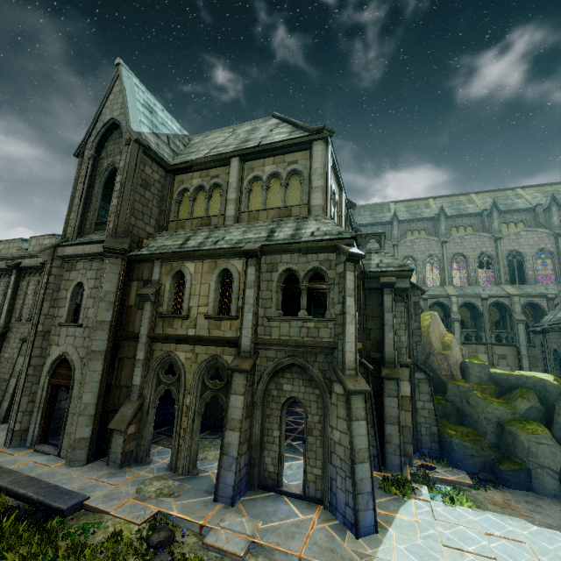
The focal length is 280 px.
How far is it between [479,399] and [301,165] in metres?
13.7

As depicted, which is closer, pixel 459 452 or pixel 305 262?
pixel 305 262

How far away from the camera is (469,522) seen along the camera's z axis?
320 inches

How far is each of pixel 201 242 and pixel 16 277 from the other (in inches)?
577

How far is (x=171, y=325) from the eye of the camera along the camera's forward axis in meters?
11.8

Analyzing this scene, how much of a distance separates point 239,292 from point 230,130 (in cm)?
1402

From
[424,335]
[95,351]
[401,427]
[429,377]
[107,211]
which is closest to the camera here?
[95,351]

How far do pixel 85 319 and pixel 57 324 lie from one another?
180 cm

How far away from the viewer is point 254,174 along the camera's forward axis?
44.8 ft

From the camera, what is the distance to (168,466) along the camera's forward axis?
1045 centimetres

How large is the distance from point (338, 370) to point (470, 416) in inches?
368

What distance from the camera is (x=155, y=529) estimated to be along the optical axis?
7195 millimetres

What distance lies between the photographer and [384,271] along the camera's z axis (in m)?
13.8

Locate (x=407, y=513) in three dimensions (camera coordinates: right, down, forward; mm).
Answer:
(3821, 7020, 8461)

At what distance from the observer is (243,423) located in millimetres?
8992

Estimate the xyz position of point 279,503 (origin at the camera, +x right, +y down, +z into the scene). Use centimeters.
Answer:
(-4, 686, 862)

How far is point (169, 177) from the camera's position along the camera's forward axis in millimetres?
15445

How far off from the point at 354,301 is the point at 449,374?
10884 mm

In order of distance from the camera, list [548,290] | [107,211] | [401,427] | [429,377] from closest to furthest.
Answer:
[401,427] < [429,377] < [107,211] < [548,290]

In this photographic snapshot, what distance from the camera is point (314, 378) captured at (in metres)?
9.51

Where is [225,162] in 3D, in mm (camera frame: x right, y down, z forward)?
(-2783, -5989, 14250)

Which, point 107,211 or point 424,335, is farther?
point 424,335

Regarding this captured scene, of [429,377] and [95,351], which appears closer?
[95,351]
